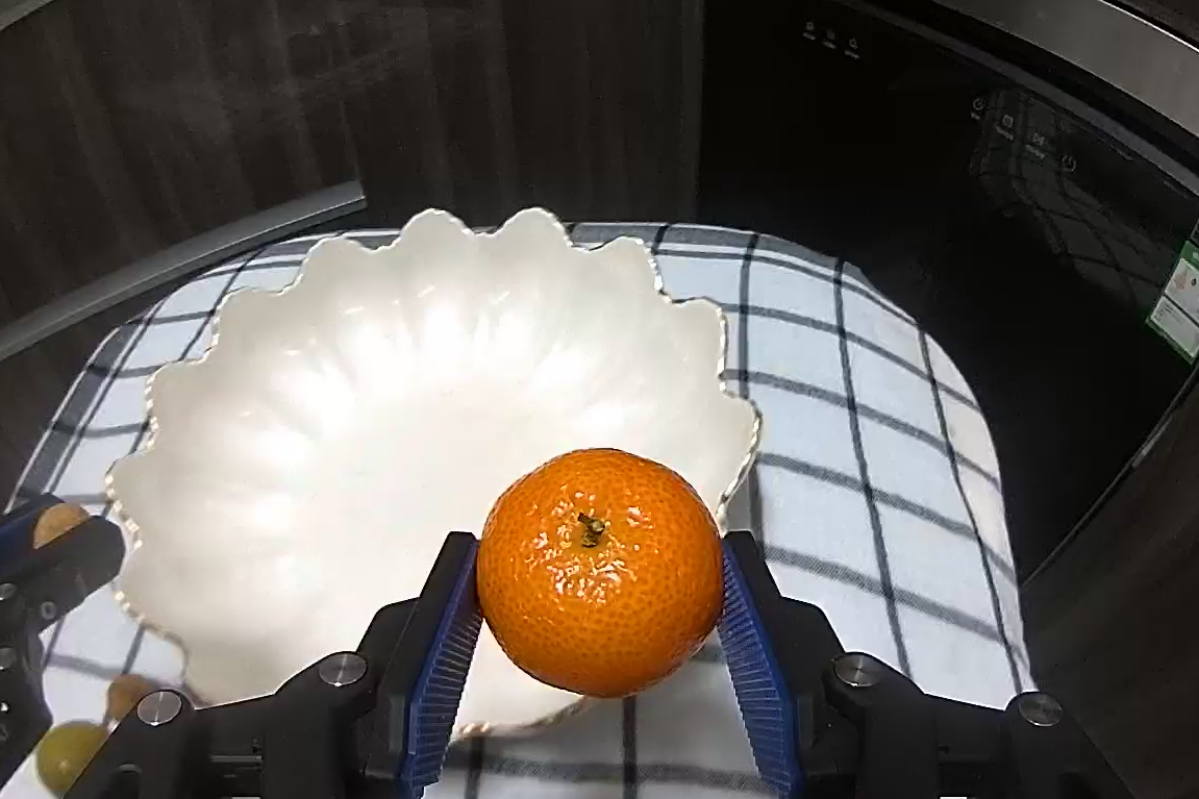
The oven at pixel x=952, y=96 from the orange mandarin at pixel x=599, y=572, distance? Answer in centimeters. 45.9 cm
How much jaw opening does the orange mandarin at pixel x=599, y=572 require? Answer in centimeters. 4.2 cm
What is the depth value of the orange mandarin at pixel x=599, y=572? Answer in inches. 3.8 in
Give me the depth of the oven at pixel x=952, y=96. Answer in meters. 0.388 m
